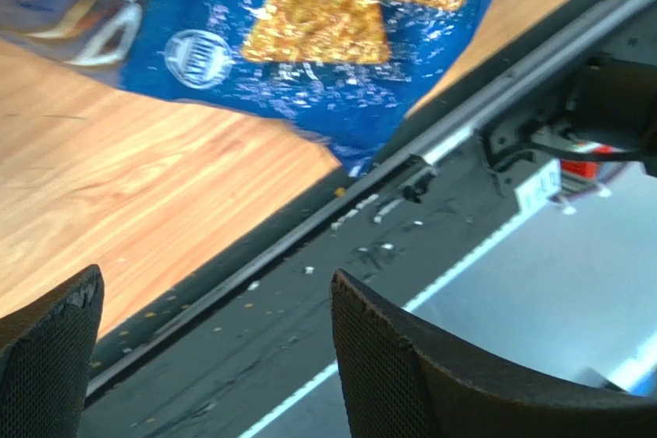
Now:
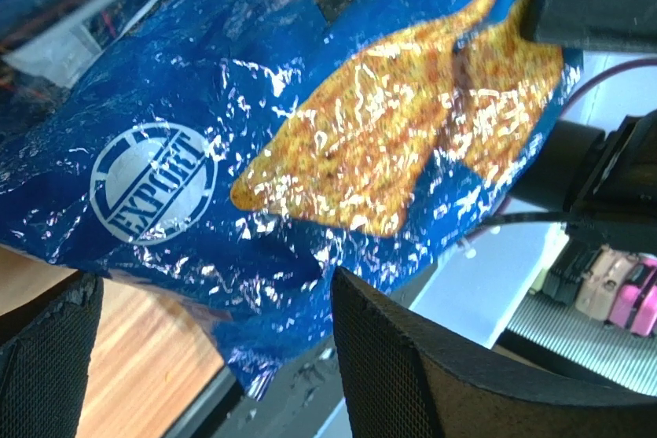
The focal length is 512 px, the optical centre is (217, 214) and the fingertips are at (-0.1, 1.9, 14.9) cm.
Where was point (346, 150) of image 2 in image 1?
[315, 16]
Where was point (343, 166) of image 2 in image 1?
[316, 26]
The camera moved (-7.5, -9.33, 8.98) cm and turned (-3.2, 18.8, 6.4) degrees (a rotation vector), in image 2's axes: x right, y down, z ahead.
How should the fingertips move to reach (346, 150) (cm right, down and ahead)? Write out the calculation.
Match in image 1: (315, 16)
Lens distortion: small
Without the rotation = (315, 16) rotated by (3.2, -18.8, -6.4) degrees = (121, -18)
Disparity in x = 121 − 346 = -225 px
Pixels from centre = 121 − 217 = -96 px
Depth = (focal length × move right − pixels from centre × move ahead) ÷ disparity = (512 × (-7.5) − (-96) × 8.98) ÷ (-225) = (-3840 − (-862.08)) ÷ (-225) = -2977.92 ÷ (-225) = 13.2 cm
Right of the camera = (x − centre x) × depth ÷ focal length = (346 − 217) × 13.2 ÷ 512 = 3.3 cm
Down from the camera = (y − centre y) × depth ÷ focal length = (150 − 214) × 13.2 ÷ 512 = -1.6 cm
From the fingertips = (right, down, depth) − fingertips = (3.3, -1.6, 13.2) − (-0.1, 1.9, 14.9) = (3.4, -3.5, -1.7) cm
Between the fingers? no
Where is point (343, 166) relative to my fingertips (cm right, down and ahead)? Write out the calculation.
Match in image 1: (316, 26)
Lens distortion: small
Without the rotation = (316, 26) rotated by (3.2, -18.8, -6.4) degrees = (123, -7)
Disparity in x = 123 − 343 = -220 px
Pixels from centre = 123 − 217 = -94 px
Depth = (focal length × move right − pixels from centre × move ahead) ÷ disparity = (512 × (-7.5) − (-94) × 8.98) ÷ (-220) = (-3840 − (-844.12)) ÷ (-220) = -2995.88 ÷ (-220) = 13.6 cm
Right of the camera = (x − centre x) × depth ÷ focal length = (343 − 217) × 13.6 ÷ 512 = 3.3 cm
Down from the camera = (y − centre y) × depth ÷ focal length = (166 − 214) × 13.6 ÷ 512 = -1.3 cm
From the fingertips = (right, down, depth) − fingertips = (3.3, -1.3, 13.6) − (-0.1, 1.9, 14.9) = (3.4, -3.2, -1.3) cm
Between the fingers? no
